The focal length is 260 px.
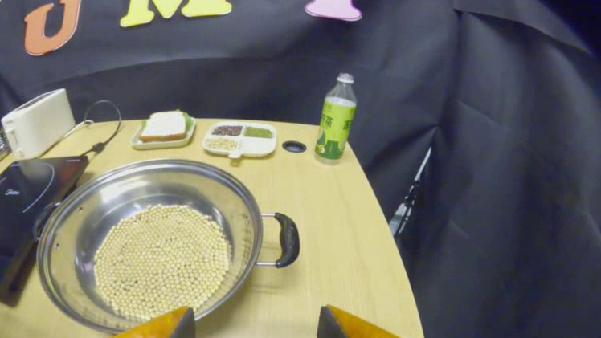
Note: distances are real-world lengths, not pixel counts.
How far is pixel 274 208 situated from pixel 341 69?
1.928 ft

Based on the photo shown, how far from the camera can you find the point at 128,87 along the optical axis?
0.684m

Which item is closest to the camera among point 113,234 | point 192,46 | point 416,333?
point 416,333

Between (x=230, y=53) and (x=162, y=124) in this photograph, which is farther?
(x=230, y=53)

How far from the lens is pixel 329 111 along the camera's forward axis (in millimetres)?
487

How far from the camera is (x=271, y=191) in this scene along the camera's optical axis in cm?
43.9

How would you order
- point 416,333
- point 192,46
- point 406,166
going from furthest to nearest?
1. point 406,166
2. point 192,46
3. point 416,333

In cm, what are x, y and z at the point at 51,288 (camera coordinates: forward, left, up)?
(14.4, 25.5, -12.8)

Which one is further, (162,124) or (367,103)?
(367,103)

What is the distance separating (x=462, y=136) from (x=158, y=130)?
86.3 centimetres

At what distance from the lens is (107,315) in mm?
171

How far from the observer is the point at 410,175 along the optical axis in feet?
3.251

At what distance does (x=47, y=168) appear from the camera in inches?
12.75

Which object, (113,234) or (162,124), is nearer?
(113,234)

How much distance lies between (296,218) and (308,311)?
168 mm

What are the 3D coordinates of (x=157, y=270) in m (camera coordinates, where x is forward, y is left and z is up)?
(0.263, 0.176, -0.139)

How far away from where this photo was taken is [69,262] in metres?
0.204

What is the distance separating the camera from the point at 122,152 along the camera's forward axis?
19.76 inches

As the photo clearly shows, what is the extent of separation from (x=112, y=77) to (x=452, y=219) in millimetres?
1219

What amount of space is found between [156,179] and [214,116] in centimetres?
50.2

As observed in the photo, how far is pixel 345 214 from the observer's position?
1.343 feet

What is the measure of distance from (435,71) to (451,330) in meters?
0.969

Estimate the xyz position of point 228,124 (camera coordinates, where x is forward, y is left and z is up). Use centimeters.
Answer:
(65.1, 18.2, 13.8)
